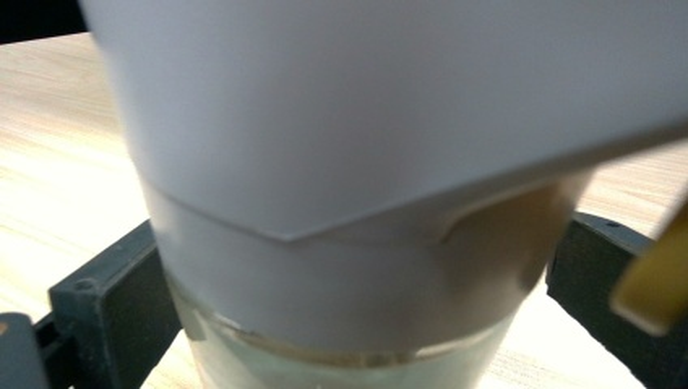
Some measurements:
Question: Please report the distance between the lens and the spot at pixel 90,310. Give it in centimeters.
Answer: 5.2 centimeters

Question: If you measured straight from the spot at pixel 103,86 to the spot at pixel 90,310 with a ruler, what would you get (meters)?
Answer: 0.390 meters

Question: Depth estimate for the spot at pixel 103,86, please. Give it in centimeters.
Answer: 35.7 centimeters

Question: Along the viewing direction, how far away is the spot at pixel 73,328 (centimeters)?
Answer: 5.3 centimeters

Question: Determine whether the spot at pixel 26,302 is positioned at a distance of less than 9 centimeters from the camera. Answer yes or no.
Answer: no

